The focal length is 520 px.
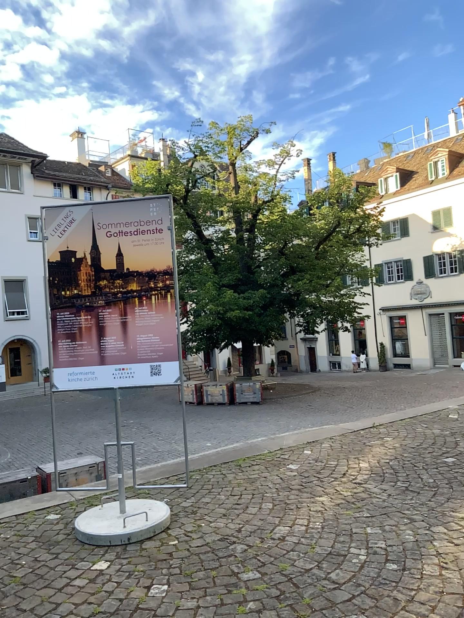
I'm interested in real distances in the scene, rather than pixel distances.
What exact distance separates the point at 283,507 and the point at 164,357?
1361 millimetres

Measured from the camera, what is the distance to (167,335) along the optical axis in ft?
11.8

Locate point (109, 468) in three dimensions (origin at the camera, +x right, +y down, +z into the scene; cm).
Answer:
(-108, 147, 459)

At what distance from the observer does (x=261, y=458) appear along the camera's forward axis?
4848mm

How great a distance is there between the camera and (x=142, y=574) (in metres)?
2.81

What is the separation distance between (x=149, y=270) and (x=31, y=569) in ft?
6.39

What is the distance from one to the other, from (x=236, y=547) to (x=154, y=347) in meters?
1.38

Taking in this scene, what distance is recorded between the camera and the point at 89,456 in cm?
491

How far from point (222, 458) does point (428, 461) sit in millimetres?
1829

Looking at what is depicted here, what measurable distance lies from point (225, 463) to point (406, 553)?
2151mm

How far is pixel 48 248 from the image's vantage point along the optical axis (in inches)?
142

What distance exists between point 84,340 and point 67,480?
1518mm

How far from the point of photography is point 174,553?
3049mm

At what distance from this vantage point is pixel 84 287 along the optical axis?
3.62 meters

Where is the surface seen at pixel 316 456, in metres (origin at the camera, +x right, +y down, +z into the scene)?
(0.80, 1.45, 4.86)

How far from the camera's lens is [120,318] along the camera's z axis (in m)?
3.61

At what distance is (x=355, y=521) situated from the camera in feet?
11.0

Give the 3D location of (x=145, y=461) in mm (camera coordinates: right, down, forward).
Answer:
(-779, 1441, 4691)
